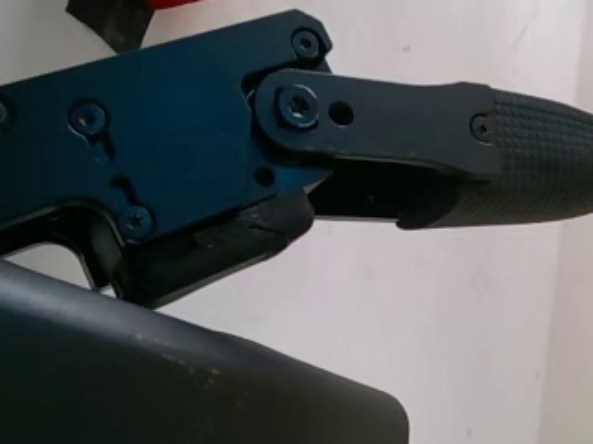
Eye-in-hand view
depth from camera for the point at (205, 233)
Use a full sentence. Along the camera's viewing axis, the point at (205, 233) is 0.092 m out.
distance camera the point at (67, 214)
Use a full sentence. In this image, the depth of the point at (67, 214) is roughly 0.086 m.
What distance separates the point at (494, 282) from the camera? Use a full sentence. From where the picture was taken, the point at (494, 282) is about 0.511 m away.
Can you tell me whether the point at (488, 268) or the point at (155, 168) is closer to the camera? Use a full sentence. Comparing the point at (488, 268) and the point at (155, 168), the smaller distance from the camera belongs to the point at (155, 168).
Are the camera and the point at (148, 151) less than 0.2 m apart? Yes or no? Yes.
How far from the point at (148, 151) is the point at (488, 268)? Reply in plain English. Straight-line distance, the point at (488, 268) to the point at (148, 151): 0.446 m.
